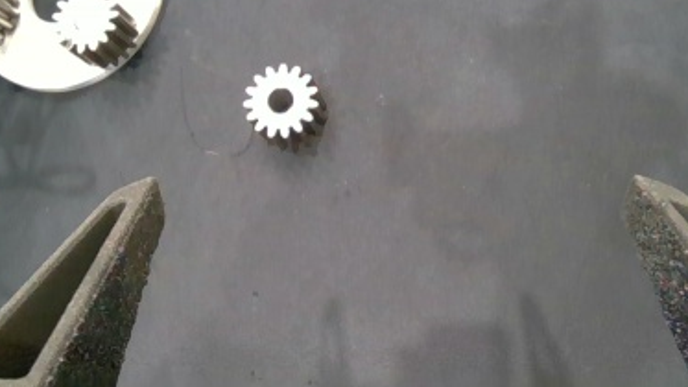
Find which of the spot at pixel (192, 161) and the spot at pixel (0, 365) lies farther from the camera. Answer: the spot at pixel (192, 161)
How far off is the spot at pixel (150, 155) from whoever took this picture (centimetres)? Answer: 36.3 cm
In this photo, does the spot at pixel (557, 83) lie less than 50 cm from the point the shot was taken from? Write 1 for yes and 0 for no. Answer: 1
